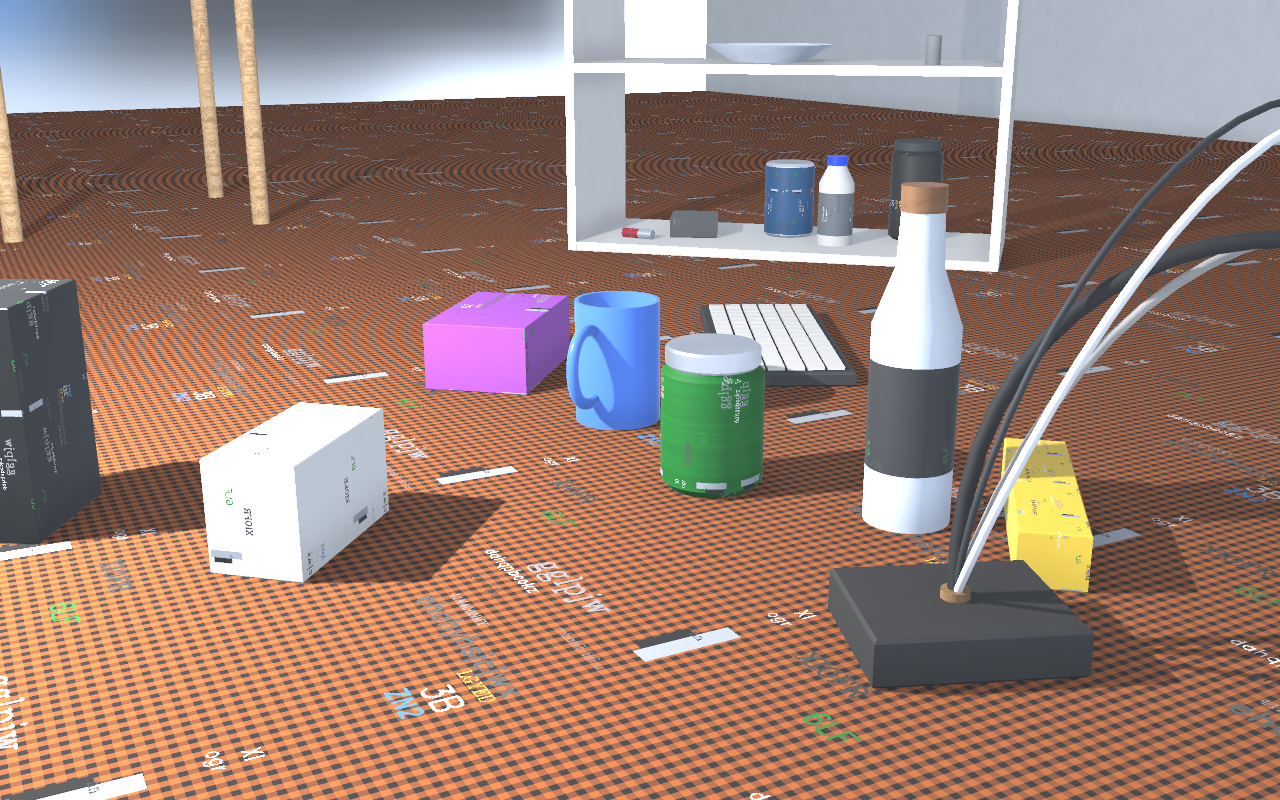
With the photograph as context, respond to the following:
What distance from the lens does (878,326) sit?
86.8cm

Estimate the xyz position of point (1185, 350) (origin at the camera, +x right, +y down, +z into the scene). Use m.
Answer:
(0.569, -0.052, 1.371)

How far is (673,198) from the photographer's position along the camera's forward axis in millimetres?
2506

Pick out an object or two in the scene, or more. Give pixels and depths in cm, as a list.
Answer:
- box (496, 342): 120.5 cm
- jar (712, 415): 93.1 cm

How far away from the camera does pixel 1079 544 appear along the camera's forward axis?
2.593 ft

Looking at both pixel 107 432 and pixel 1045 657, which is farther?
pixel 107 432

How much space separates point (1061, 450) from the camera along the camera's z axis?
0.942m

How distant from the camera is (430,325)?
47.82 inches

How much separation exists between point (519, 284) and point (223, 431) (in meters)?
0.656

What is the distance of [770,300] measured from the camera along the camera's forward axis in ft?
5.294

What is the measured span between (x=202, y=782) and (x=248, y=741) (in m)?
0.037

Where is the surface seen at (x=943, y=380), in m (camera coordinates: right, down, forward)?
(0.199, -0.013, 0.862)

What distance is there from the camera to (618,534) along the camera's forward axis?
35.00 inches

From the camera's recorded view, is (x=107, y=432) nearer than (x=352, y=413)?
No

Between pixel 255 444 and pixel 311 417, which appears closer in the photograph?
pixel 255 444

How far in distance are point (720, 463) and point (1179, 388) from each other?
0.537 metres

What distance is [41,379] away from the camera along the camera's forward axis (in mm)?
873

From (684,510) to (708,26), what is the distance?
5.294 metres
